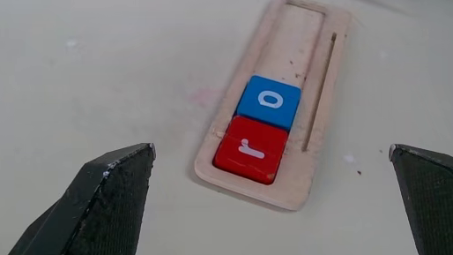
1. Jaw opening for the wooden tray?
2.4 inches.
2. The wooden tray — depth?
8.0 inches.
